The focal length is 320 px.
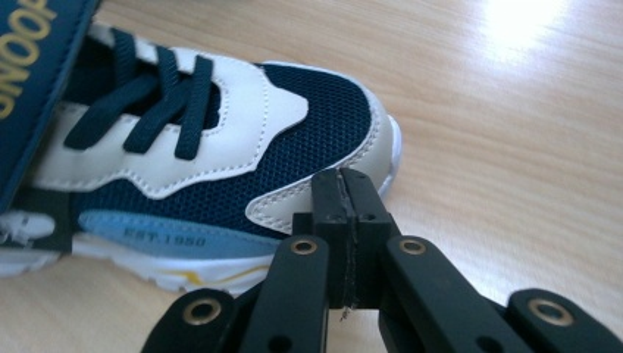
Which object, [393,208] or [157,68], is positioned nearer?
[157,68]

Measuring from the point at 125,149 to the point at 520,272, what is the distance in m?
0.157

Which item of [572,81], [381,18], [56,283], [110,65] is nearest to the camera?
[110,65]

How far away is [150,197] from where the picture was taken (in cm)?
11.2

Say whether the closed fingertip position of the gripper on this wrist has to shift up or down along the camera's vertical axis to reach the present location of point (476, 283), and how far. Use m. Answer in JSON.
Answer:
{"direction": "down", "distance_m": 0.034}

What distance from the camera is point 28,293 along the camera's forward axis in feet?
0.451

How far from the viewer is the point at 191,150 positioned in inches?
4.47

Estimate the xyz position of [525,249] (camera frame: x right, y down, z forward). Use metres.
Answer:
(0.089, 0.030, 0.131)

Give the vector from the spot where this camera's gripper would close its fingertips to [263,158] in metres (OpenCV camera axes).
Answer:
(-0.026, -0.015, 0.008)

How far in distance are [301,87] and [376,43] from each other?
3.63 inches

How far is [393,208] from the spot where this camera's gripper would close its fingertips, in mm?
45

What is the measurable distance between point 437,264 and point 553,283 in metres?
0.093

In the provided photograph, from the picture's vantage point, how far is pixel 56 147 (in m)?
0.107

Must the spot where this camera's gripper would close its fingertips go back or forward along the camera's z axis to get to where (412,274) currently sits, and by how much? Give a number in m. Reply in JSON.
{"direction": "back", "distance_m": 0.050}

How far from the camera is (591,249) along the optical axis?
130mm

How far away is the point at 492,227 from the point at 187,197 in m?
0.126

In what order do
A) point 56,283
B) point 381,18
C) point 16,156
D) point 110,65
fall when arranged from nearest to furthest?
1. point 16,156
2. point 110,65
3. point 56,283
4. point 381,18

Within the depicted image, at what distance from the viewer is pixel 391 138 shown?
13.8 centimetres

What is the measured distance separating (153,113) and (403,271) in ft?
0.328

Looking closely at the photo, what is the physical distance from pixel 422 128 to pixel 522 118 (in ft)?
0.170

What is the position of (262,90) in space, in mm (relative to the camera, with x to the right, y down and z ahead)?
(-19, -35, 128)

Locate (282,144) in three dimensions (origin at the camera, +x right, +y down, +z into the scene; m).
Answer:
(-0.010, -0.012, 0.123)

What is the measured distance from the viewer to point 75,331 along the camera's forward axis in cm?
12.8

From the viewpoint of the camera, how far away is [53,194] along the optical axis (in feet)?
0.361

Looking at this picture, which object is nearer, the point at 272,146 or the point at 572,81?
the point at 272,146

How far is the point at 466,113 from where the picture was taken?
0.168 metres

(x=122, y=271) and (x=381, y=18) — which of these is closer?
(x=122, y=271)
